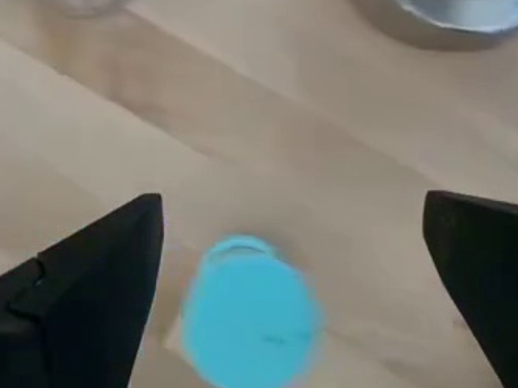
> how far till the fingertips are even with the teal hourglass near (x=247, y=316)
1.2 in
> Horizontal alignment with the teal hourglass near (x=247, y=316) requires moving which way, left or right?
left
